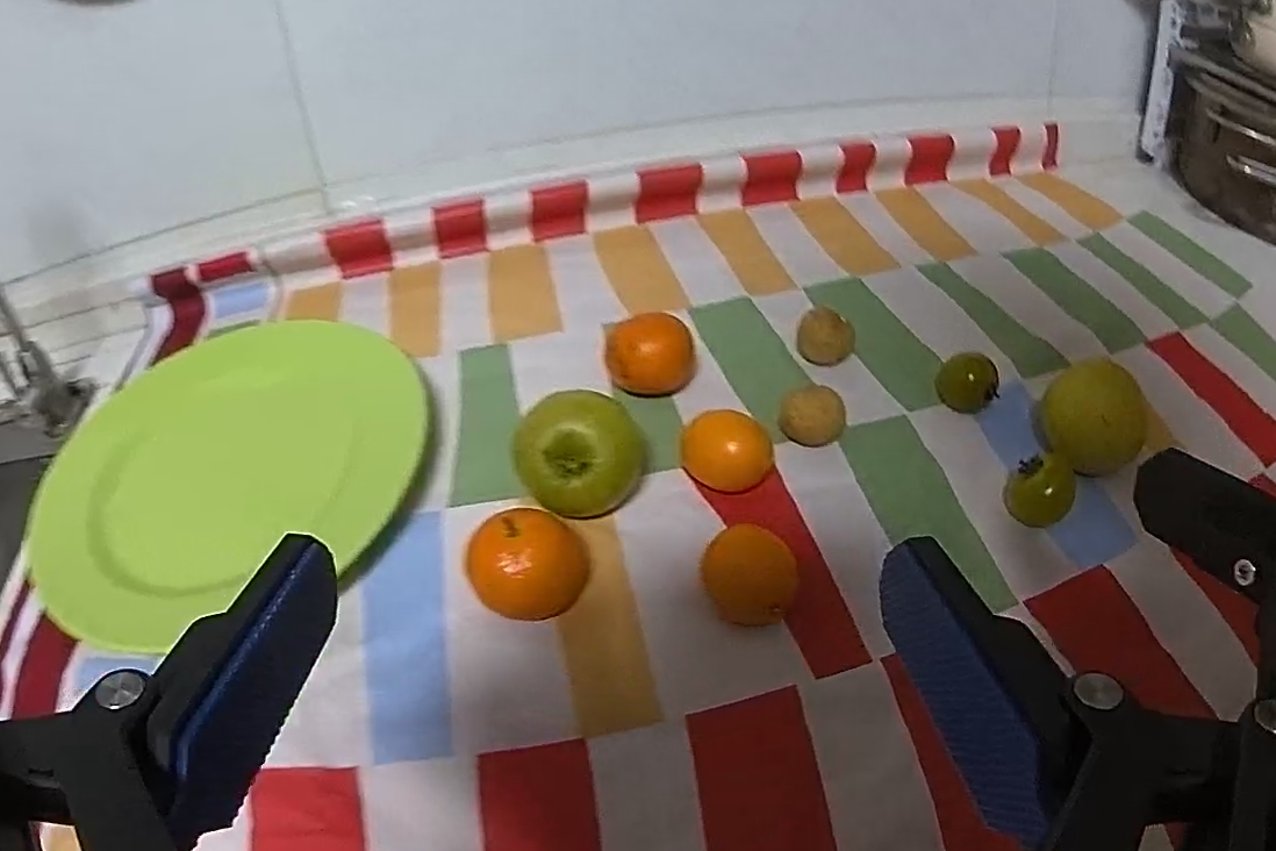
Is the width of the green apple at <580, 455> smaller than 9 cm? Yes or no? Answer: yes
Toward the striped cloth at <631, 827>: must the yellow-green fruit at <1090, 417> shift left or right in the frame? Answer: left
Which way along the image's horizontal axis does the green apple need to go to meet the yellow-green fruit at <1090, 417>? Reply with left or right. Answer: right
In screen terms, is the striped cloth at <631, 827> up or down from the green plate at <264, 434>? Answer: down
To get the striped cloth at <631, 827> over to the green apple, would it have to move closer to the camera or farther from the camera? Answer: farther
